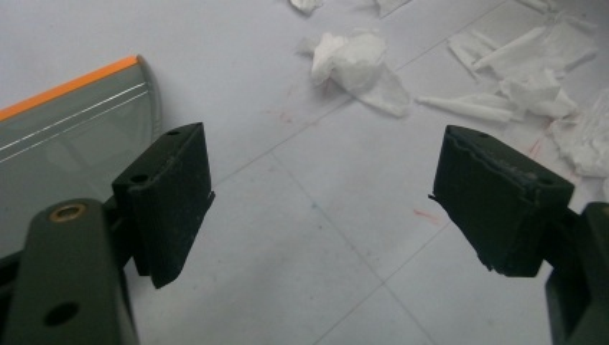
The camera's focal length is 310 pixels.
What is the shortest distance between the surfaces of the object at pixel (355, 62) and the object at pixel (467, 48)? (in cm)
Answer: ~4.9cm.
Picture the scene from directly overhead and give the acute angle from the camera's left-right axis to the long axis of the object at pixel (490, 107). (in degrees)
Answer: ~12°.
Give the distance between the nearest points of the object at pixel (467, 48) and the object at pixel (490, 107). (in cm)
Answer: ~2.0cm.
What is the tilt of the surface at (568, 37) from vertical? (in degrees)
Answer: ~89°.
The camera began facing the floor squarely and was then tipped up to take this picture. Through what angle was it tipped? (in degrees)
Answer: ~28°.
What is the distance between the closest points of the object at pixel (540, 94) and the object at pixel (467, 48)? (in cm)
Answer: ~1.6cm.
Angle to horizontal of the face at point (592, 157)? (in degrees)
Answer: ~2°.
